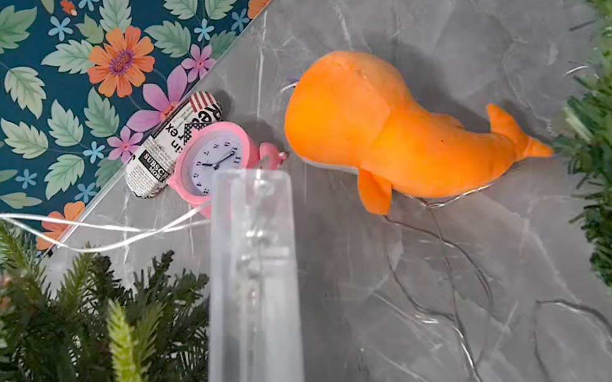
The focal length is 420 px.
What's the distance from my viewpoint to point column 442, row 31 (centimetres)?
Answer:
50.6 centimetres.
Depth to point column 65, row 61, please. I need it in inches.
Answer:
21.1 inches.
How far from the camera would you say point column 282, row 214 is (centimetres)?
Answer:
10.1 centimetres.
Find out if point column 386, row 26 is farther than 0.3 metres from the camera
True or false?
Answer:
True.
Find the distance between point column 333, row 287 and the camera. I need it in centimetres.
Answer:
41.6 centimetres.
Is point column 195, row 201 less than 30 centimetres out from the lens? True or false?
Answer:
False.
